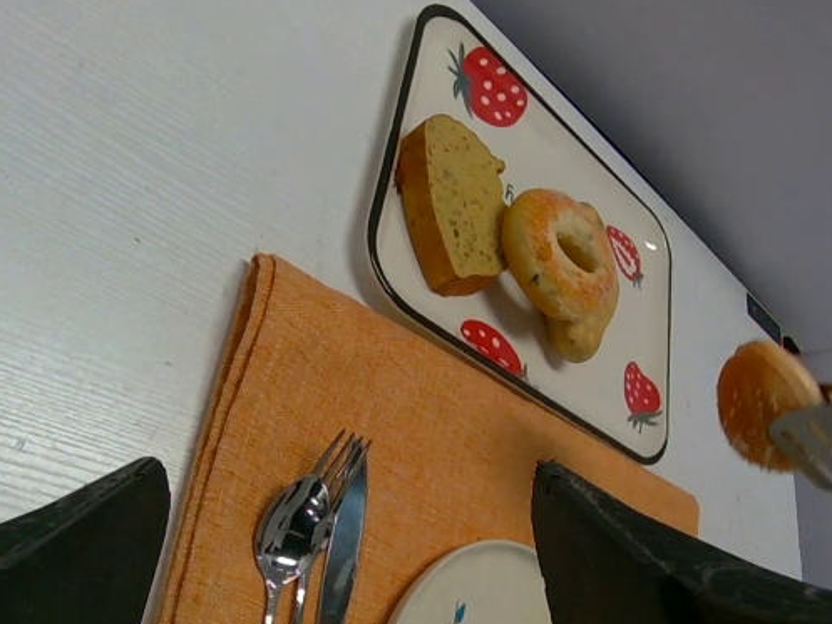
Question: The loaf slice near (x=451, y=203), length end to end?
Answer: close to 12.0 centimetres

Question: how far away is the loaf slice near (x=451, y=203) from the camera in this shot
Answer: About 42.7 centimetres from the camera.

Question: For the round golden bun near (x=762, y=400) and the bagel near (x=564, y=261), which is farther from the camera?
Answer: The bagel.

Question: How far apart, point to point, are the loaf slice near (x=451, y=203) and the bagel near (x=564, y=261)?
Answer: The distance is about 8.7 centimetres.

